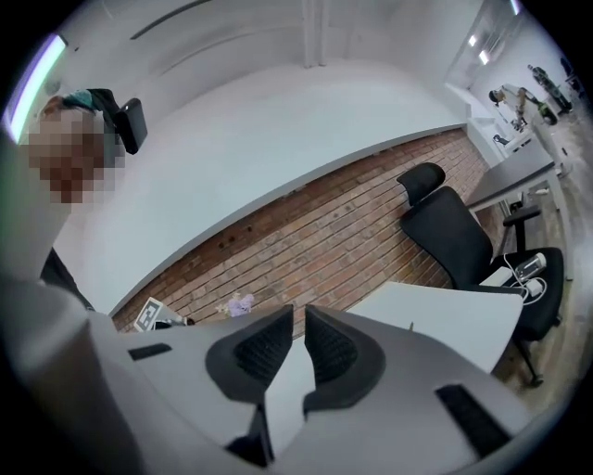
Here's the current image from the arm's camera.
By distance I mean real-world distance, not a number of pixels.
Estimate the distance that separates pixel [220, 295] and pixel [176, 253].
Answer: 13.8 inches.
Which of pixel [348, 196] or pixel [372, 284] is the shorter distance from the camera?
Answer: Pixel [372, 284].
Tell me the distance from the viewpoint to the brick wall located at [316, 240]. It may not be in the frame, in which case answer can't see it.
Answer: 29.2 inches.
